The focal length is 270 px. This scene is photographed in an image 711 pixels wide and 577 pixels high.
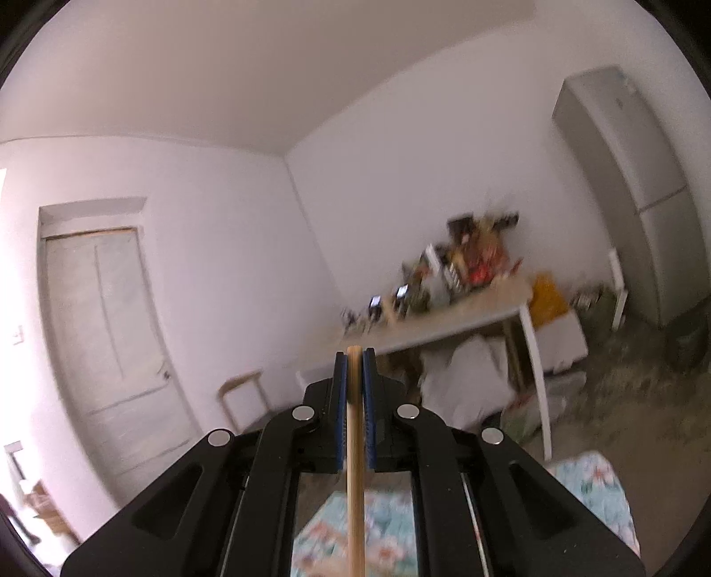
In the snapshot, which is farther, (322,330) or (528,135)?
(322,330)

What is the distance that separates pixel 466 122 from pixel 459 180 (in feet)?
1.765

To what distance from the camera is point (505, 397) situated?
50.00 inches

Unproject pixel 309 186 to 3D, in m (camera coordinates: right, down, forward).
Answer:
(-0.453, -1.136, 2.734)

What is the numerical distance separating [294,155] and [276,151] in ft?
0.708

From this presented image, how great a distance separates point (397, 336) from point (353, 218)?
1695 mm

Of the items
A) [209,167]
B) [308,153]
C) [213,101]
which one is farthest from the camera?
[308,153]

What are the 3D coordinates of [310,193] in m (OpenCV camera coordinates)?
(-0.437, -1.055, 2.743)

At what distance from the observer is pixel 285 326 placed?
214.6 cm

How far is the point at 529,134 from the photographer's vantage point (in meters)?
1.539

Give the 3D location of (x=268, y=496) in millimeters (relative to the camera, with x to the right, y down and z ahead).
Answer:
(-19, 46, 47)

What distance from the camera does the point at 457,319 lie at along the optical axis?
91.4 centimetres

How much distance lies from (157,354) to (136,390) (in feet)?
0.984

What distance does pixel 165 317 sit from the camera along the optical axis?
1.448 metres

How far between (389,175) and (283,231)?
1.106m

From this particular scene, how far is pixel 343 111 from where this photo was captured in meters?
2.370

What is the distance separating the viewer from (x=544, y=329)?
4.521 ft

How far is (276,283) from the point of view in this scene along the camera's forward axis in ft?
7.329

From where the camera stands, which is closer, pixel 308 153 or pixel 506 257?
pixel 506 257

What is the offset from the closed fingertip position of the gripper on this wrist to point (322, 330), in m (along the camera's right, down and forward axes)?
(-0.269, 0.298, 2.316)

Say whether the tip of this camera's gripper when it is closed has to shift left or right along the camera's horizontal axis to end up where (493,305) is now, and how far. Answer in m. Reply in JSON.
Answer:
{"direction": "right", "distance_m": 0.488}

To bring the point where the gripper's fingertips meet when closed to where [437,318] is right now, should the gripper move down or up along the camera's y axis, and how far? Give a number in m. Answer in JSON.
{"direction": "down", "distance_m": 0.067}

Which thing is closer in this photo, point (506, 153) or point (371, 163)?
point (506, 153)

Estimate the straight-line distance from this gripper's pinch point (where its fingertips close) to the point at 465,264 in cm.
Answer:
133.3

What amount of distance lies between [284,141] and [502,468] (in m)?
3.123

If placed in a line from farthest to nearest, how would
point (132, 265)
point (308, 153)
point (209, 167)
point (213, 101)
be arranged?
1. point (308, 153)
2. point (209, 167)
3. point (213, 101)
4. point (132, 265)

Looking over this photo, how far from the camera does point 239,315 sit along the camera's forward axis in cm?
185.7
